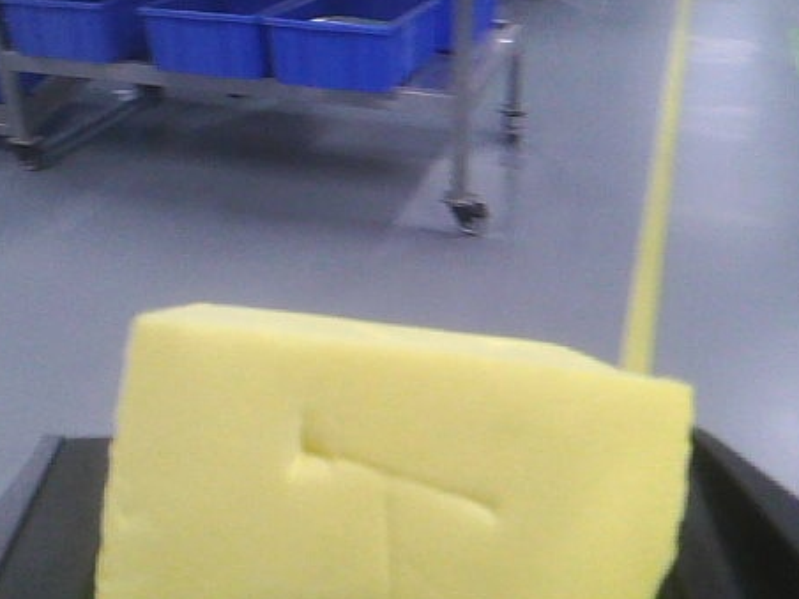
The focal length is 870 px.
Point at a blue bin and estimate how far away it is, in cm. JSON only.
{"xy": [347, 36], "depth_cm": 215.9}
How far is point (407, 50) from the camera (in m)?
2.258
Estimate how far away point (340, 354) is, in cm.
8.3
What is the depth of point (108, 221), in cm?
244.8
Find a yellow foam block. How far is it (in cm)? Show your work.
Position in the image: (363, 513)
Endpoints: (107, 501), (670, 558)
Apparent span = √((670 − 107)² + (558 − 501)²) = 566 px
Physical span ≈ 5.5 cm
Depth = focal length × physical span ÷ apparent span = 870 × 5.5 ÷ 566 = 8.5 cm
